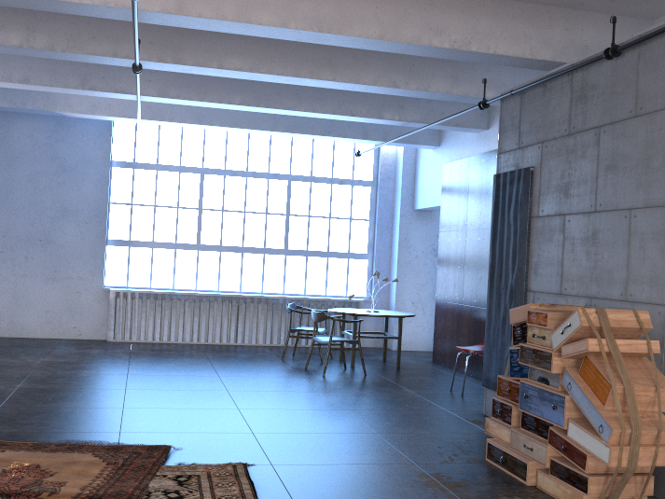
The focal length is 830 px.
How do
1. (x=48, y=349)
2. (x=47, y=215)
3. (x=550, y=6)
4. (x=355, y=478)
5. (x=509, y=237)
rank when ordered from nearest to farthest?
(x=355, y=478)
(x=550, y=6)
(x=509, y=237)
(x=48, y=349)
(x=47, y=215)

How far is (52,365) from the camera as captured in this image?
10.6 m

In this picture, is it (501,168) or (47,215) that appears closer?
(501,168)

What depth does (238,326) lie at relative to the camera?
14.1m

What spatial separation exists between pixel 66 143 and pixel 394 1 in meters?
8.12

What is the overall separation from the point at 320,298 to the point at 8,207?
5.33 metres

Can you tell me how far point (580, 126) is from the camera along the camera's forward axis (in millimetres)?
6977

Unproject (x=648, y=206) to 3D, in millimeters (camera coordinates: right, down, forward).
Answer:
(2297, -312, 5951)

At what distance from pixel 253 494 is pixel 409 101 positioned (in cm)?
722

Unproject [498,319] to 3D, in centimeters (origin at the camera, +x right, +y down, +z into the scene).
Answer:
(167, 71, 828)

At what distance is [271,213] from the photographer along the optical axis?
1456 cm

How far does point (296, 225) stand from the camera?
48.1 feet

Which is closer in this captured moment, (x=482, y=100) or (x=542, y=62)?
(x=542, y=62)

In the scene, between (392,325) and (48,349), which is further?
(392,325)

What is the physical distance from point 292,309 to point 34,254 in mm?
4509

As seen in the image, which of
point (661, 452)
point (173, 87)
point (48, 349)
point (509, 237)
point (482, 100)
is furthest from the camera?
point (48, 349)

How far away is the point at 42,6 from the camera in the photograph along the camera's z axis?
684cm

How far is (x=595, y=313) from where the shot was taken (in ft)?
17.5

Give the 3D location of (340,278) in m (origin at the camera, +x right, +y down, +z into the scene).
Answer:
(0.15, 0.52, 14.84)

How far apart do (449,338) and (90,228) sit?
616cm

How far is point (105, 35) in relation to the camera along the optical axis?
847cm

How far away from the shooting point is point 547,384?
5855 millimetres

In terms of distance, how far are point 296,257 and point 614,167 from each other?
28.7 feet
